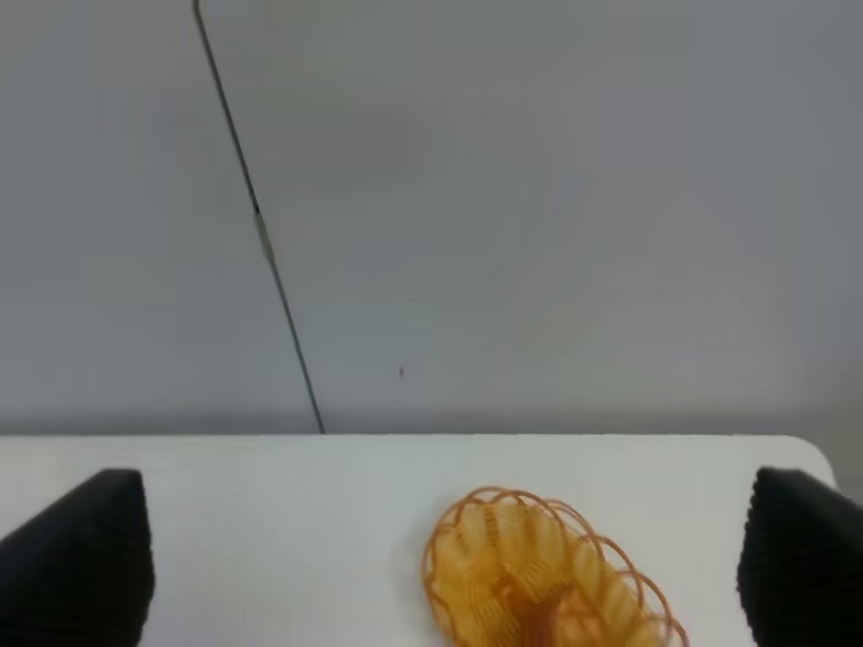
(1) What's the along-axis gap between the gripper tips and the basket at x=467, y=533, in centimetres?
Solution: approx. 35.7cm
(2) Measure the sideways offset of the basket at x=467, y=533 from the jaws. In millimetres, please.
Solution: right by 30mm
